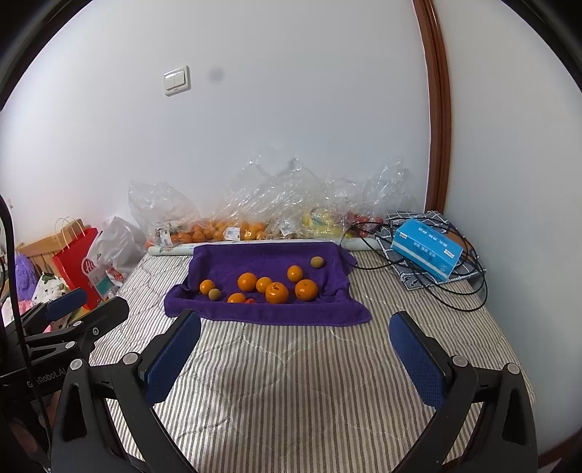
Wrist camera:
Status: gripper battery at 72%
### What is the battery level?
The gripper battery is at 72%.

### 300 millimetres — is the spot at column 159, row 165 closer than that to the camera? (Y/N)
N.

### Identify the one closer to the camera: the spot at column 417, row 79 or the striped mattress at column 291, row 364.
The striped mattress at column 291, row 364.

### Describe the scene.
Several round orange fruits and a few duller round items sit on a purple cloth laid over a striped surface. Clear plastic bags, some with orange items inside, are lined up at the back against a pale wall, with a blue packet and black cables to the right. Black gripper parts show at the lower edges.

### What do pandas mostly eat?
Mostly bamboo.

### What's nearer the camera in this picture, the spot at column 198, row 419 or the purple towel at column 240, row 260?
The spot at column 198, row 419.

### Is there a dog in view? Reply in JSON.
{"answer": "no"}

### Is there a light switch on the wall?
Yes, it looks like one.

